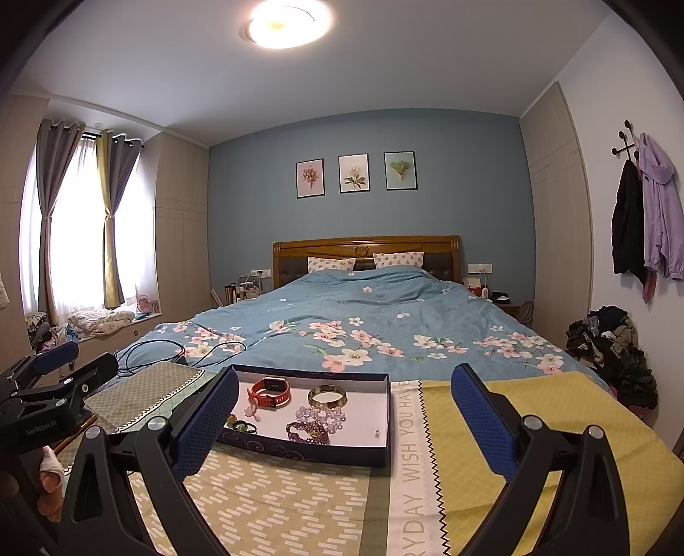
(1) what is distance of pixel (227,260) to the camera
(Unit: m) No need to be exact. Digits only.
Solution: 2.8
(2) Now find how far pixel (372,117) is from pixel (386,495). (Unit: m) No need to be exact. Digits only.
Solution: 2.9
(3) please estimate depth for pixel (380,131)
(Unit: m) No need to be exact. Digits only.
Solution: 2.2
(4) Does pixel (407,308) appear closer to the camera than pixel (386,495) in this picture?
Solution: No
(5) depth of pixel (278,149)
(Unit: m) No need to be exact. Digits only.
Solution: 2.5
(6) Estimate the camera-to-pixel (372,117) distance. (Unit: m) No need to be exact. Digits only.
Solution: 2.2
